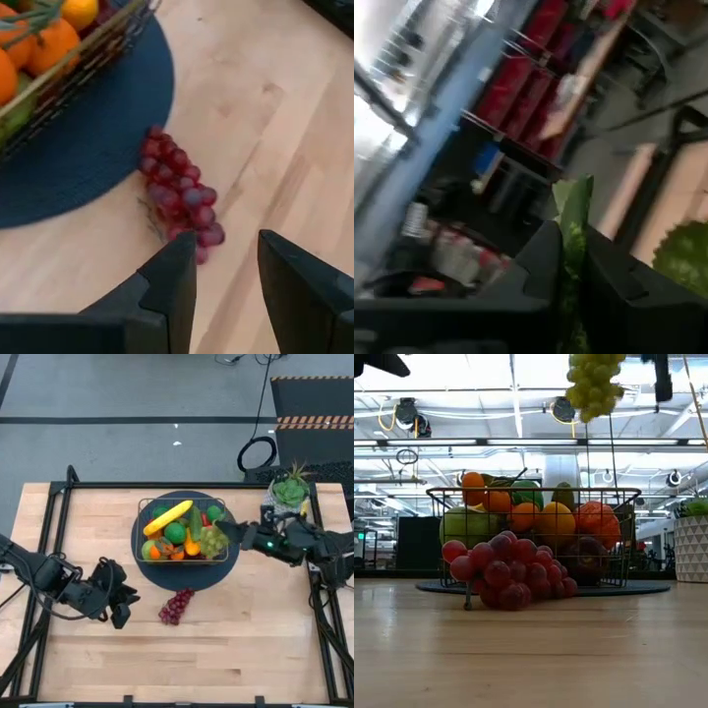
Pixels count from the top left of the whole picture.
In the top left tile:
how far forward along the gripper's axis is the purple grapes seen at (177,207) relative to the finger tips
0.166 m.

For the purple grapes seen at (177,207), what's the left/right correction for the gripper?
0.026 m left.

